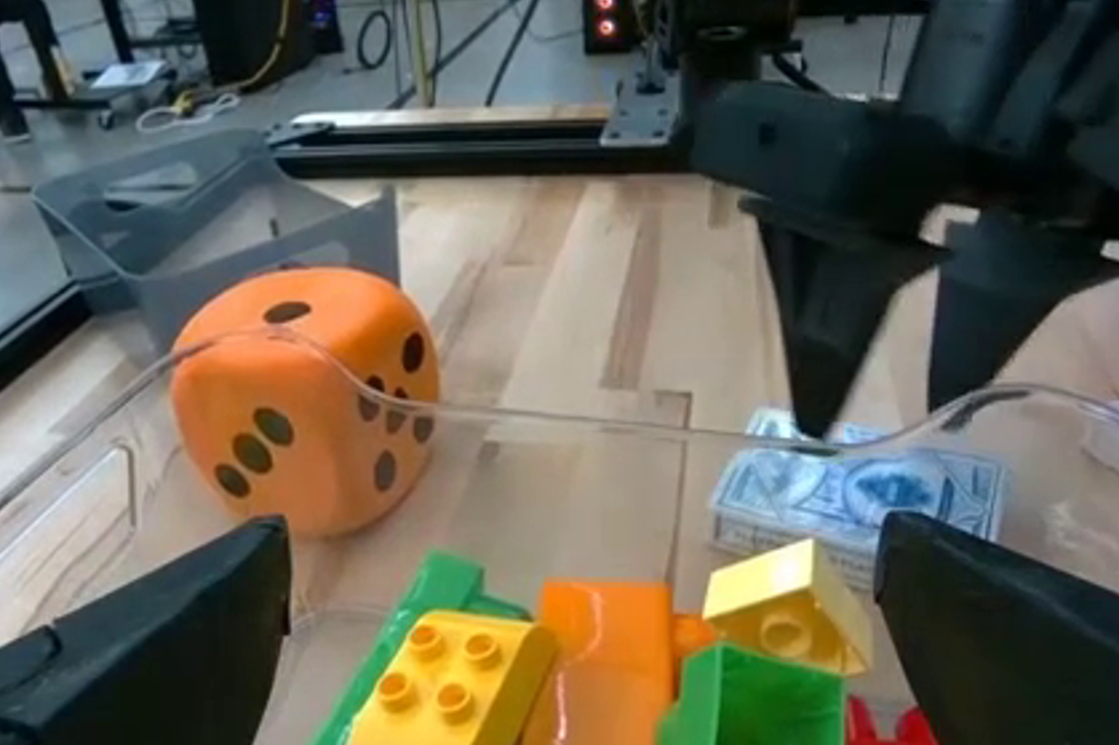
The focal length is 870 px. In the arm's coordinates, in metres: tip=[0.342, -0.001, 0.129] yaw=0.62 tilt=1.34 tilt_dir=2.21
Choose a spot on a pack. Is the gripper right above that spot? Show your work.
Pack: pixel (863, 484)
Spot straight below the gripper: below the picture
Offset right in the picture ≈ 0.107 m
Offset up in the picture ≈ 0.163 m
Picture right, in the arm's axes = (cos(yaw), sin(yaw)) = (cos(0.62), sin(0.62)) = (0.814, 0.581)
Picture up, in the arm's axes = (-sin(yaw), cos(yaw)) = (-0.581, 0.814)
Move = offset right × picture right + offset up × picture up = 0.107 × (0.814, 0.581) + 0.163 × (-0.581, 0.814) = (-0.008, 0.195) m
Goal = tip + move = (0.342, -0.001) + (-0.008, 0.195) = (0.334, 0.194) m
Distance to move = √((-0.008)² + 0.195²) = 0.195 m
Lined up (within 0.02 m)? 0.195 ≥ 0.02, so no
